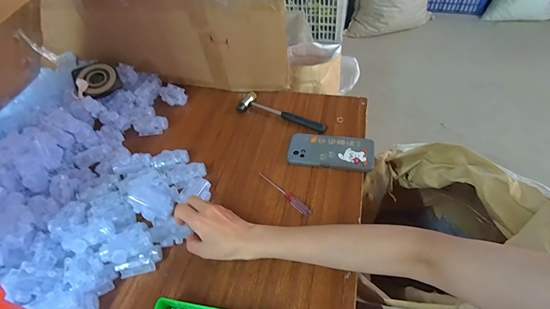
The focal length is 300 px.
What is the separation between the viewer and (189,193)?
0.54 meters

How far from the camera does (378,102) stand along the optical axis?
5.663ft

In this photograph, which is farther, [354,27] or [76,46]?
[354,27]

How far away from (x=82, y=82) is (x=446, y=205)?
121.4 cm

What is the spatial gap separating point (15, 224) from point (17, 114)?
12.82 inches

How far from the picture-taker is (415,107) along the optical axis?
5.564 ft

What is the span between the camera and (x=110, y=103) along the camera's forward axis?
2.346ft

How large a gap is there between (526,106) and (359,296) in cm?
159.1

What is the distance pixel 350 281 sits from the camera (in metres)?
0.44

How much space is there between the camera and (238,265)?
472mm

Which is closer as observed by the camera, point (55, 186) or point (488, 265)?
point (488, 265)

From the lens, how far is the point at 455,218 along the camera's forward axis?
1.12 m

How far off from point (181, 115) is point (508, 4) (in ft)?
7.35

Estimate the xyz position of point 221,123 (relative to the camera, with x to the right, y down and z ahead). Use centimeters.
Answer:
(-11.9, -6.9, 68.0)

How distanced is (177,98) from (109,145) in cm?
18.1

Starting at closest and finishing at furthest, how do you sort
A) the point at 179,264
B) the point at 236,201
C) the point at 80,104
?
the point at 179,264
the point at 236,201
the point at 80,104

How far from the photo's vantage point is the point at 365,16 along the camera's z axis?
1.97 metres

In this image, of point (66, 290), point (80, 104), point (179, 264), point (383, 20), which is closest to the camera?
point (66, 290)

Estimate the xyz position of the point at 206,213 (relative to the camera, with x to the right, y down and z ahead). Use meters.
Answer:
(-0.099, 0.085, 0.443)

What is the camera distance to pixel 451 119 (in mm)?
1580

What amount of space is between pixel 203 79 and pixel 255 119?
0.18 m

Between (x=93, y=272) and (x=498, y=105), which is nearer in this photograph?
(x=93, y=272)

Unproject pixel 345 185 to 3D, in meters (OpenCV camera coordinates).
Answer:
(0.128, 0.056, 0.547)
